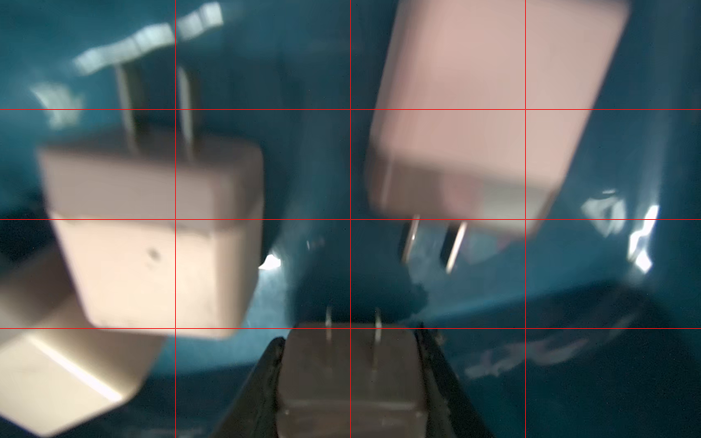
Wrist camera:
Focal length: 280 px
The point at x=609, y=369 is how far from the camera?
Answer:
102 millimeters
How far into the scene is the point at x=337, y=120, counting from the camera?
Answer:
80 millimeters
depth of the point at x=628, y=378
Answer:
98 millimeters
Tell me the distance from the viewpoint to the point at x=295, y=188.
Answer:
88 millimeters
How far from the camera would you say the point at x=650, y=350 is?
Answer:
99 millimeters
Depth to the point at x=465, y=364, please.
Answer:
114 millimeters
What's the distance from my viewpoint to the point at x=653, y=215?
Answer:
96 millimeters
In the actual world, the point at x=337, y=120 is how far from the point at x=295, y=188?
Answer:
24 millimeters
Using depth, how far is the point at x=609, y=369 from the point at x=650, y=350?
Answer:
14 millimeters
